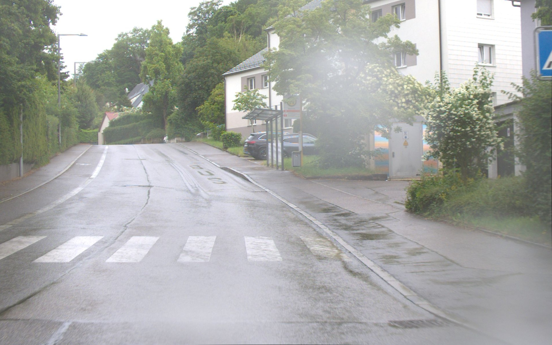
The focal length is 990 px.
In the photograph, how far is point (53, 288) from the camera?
11.2 metres

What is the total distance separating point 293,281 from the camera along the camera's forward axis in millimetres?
11700

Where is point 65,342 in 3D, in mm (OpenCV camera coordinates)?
(-1680, 1387, 7925)

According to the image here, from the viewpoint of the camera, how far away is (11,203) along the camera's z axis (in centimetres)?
2512

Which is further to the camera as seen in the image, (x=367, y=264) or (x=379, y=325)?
(x=367, y=264)

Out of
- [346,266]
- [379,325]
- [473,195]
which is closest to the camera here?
[379,325]

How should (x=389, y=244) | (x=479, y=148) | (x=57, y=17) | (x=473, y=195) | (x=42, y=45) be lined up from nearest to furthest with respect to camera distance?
(x=389, y=244) → (x=473, y=195) → (x=479, y=148) → (x=42, y=45) → (x=57, y=17)

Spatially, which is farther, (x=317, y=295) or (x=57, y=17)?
(x=57, y=17)

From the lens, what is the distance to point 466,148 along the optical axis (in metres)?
19.3

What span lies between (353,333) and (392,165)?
34438mm

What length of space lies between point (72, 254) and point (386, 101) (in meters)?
26.8

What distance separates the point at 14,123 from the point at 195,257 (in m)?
23.8

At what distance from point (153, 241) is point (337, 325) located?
8103 mm

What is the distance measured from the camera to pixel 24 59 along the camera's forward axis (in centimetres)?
3119

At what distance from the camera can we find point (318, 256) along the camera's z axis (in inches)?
557

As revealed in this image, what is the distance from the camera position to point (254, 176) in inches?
1598

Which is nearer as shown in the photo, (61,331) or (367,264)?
(61,331)

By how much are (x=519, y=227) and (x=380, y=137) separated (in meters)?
26.8

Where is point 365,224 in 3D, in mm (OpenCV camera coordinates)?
(1815, 1092, 19616)

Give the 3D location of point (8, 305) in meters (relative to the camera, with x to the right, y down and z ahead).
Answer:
(-2.65, 1.35, 9.82)

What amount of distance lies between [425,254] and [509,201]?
10.9 ft

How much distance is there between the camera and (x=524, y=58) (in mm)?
58260

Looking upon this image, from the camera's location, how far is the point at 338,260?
1391 cm
